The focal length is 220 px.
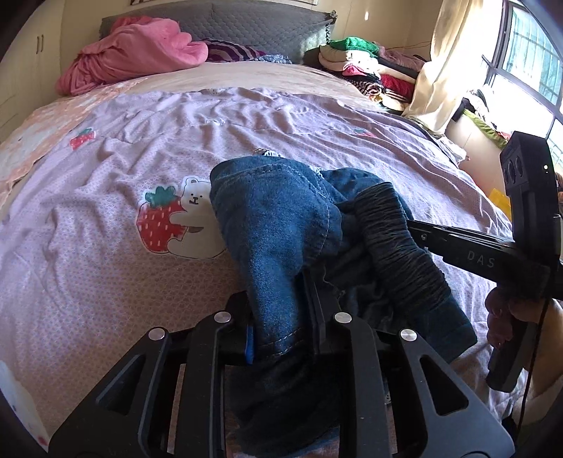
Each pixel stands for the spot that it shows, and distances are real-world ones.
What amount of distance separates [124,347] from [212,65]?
1.351m

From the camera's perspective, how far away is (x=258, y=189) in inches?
4.59

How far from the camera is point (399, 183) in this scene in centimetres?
28.7

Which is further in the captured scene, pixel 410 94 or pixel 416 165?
pixel 410 94

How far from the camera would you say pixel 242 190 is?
0.117 metres

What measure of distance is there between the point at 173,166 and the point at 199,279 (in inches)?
5.26

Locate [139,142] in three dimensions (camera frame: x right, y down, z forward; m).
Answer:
(-0.196, -0.115, 0.239)

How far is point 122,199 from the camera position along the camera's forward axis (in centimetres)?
16.6

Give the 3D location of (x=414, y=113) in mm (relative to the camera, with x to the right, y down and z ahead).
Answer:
(1024, -848, 1269)

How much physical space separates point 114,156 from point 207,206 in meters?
0.161

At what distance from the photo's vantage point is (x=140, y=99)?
14.79 inches

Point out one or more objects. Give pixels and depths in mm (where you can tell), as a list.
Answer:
- pants (274, 218): 108 mm
- bed (316, 116): 433 mm
- pink blanket (133, 53)

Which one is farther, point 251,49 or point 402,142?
point 251,49

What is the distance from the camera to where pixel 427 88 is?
1151mm

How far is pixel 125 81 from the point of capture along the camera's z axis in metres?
0.635

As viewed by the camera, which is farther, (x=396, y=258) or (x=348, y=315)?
(x=396, y=258)

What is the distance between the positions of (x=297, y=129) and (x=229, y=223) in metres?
0.270

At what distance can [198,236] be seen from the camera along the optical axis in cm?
15.9
